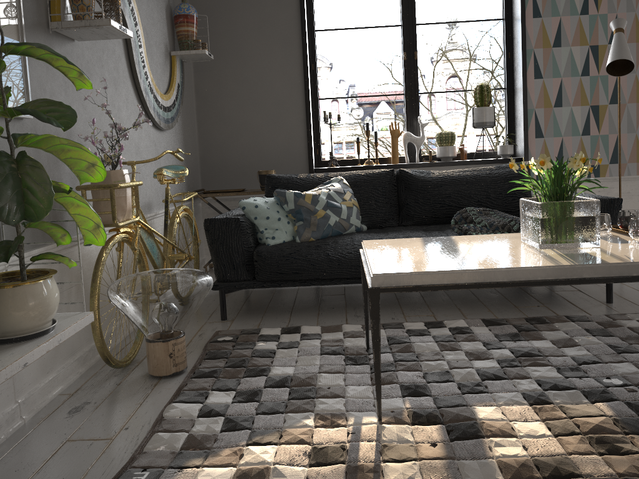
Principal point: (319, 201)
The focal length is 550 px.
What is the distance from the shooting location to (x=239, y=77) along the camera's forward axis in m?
4.63

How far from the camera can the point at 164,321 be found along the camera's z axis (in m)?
2.22

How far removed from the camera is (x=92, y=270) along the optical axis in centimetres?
261

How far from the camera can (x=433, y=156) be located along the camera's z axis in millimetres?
4832

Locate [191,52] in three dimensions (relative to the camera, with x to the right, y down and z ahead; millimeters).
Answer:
(-929, -1090, 4018)

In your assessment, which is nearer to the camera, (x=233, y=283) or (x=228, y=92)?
(x=233, y=283)

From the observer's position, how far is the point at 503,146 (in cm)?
458

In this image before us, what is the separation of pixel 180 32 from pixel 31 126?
2.15 meters

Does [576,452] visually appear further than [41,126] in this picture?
No

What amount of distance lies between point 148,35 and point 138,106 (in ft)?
3.63

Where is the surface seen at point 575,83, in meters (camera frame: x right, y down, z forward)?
(2.11, -0.98, 4.55)

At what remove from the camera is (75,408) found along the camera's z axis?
6.79 feet

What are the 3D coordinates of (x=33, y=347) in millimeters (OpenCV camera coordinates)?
(-817, 415, 1576)

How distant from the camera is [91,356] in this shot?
99.4 inches

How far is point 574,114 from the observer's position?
15.0ft

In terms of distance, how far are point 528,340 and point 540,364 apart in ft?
1.01

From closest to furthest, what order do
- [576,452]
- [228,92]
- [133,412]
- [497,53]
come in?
[576,452] < [133,412] < [228,92] < [497,53]

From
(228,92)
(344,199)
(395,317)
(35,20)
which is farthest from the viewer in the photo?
(228,92)

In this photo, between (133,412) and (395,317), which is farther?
(395,317)

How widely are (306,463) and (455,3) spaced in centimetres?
3642

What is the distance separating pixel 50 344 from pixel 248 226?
159cm

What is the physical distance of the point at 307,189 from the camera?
3.57 meters

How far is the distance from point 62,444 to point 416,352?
1.41m
